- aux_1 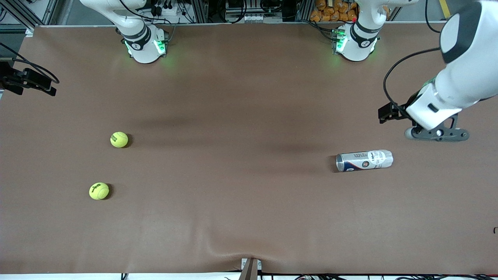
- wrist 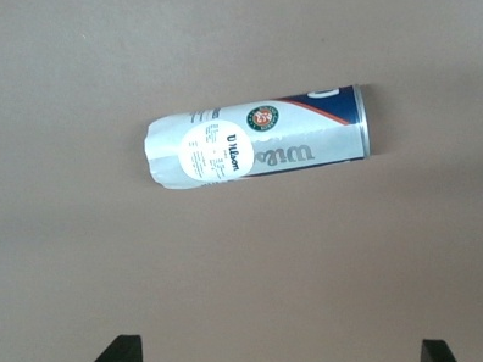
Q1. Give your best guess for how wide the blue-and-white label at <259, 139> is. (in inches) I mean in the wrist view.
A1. 2.7

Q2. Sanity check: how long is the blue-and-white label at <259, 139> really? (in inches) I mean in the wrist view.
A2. 8.3

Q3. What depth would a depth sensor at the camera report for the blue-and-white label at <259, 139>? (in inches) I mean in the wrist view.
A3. 17.3

